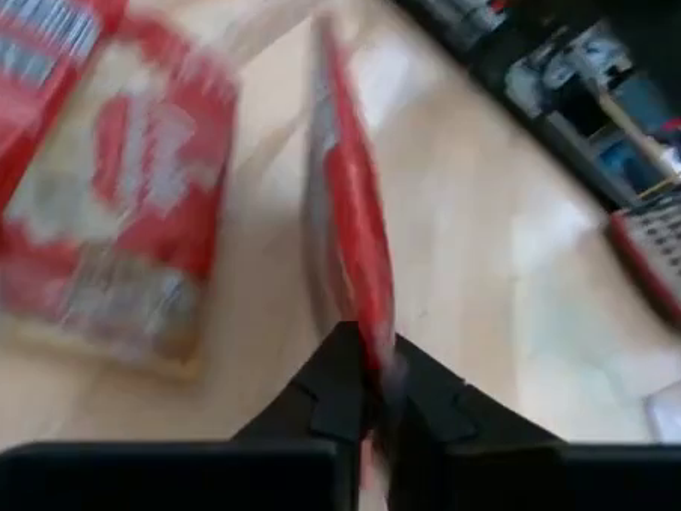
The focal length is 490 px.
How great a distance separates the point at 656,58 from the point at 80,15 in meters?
0.200

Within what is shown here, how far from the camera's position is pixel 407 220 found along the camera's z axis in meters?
0.309

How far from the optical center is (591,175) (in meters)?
0.617

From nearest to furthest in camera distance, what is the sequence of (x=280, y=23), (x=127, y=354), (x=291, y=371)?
1. (x=127, y=354)
2. (x=291, y=371)
3. (x=280, y=23)

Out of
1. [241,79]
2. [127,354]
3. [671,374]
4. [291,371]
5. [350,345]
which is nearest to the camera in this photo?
[350,345]

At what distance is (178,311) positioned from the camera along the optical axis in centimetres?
16.3

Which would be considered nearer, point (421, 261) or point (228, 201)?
point (228, 201)

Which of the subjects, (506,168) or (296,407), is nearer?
(296,407)

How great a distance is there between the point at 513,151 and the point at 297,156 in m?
0.340

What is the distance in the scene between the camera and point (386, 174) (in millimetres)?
324

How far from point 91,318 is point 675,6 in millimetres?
217

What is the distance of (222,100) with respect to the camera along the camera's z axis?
8.82 inches

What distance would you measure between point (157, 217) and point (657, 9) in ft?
0.618

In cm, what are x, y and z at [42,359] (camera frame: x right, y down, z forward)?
(-8.5, 3.0, 13.4)

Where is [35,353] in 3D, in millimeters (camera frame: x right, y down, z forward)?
(-87, 28, 133)

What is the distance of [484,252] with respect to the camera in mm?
354

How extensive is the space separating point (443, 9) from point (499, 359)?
431mm

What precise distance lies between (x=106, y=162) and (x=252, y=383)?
9.5 cm

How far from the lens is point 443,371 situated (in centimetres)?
8.0

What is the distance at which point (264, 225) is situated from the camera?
0.733ft

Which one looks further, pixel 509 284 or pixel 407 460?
pixel 509 284

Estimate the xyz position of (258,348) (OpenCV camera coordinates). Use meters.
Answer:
(-0.032, 0.036, 0.184)

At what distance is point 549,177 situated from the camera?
56.9cm
